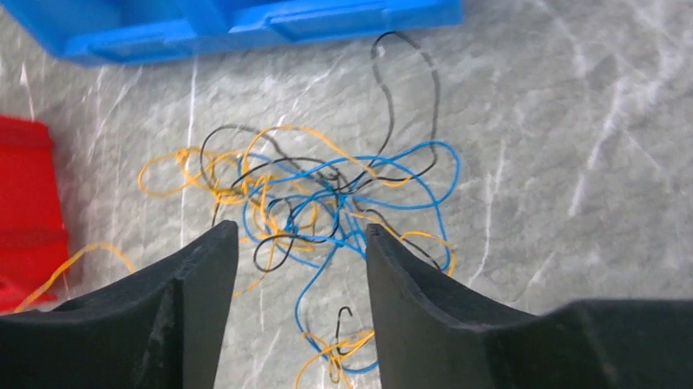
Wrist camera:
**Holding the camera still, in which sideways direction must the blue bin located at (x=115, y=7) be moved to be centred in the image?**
Right.

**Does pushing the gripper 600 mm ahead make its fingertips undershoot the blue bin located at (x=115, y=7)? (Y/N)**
N.

